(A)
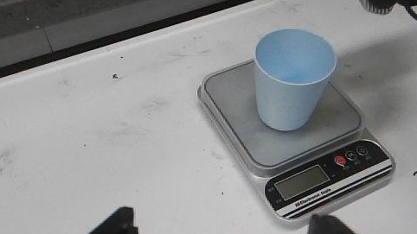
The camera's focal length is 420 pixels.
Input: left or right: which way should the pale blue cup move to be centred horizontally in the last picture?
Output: left
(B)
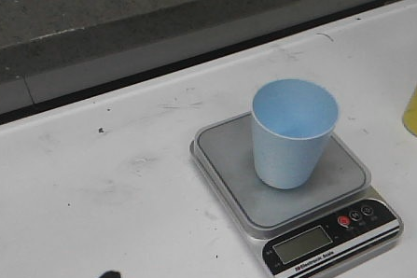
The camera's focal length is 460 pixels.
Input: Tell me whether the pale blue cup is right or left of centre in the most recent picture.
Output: right
